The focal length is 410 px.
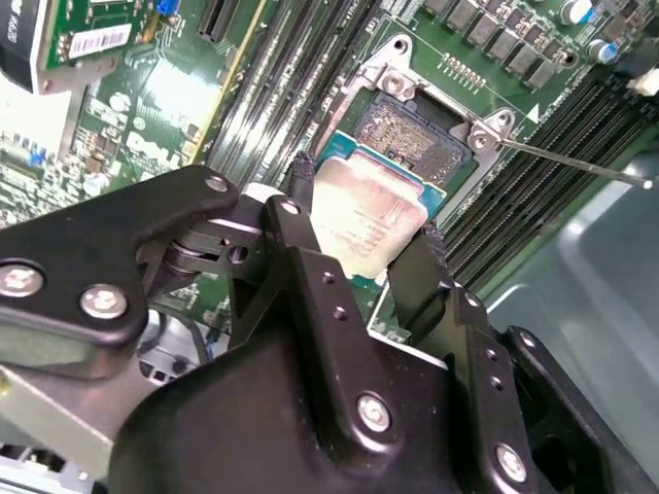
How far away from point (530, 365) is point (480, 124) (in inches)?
4.34

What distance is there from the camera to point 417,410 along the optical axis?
76mm

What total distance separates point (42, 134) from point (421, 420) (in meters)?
0.199

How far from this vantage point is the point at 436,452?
69 millimetres

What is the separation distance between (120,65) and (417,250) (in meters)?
0.146

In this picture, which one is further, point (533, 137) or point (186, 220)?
point (533, 137)

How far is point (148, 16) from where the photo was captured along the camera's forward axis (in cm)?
14.8

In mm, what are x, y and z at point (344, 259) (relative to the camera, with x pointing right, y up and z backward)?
(6, -6, -156)

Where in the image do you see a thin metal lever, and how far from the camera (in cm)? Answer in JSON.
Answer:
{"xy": [576, 163], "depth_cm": 13.8}

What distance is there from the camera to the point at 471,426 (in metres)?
0.071

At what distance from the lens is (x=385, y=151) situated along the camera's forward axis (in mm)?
183

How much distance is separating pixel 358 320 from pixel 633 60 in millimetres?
152

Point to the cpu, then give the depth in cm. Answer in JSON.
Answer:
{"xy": [362, 228], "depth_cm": 14.7}

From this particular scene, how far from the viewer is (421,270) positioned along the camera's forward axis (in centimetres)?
13.8

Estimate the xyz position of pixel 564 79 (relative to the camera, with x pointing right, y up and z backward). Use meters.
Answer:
(0.099, 0.069, -0.169)

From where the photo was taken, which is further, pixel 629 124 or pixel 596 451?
pixel 629 124

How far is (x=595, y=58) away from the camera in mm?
160

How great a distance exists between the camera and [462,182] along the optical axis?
19.4 cm

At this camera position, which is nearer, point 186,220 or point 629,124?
point 186,220
